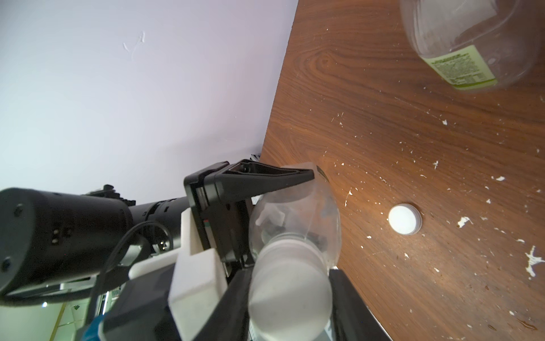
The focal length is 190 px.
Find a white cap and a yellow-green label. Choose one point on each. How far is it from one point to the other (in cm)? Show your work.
White cap: at (290, 299), depth ≈ 7.4 cm
Yellow-green label: at (460, 66), depth ≈ 17.0 cm
Difference across the image ≈ 20.5 cm
Depth difference = 17.0 - 7.4 = 9.6 cm
Straight-line distance = √(difference across the image² + depth difference²) = √(20.5² + 9.6²) = 22.6 cm
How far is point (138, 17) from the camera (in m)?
0.400
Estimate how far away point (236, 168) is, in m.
0.159
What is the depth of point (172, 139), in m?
0.535
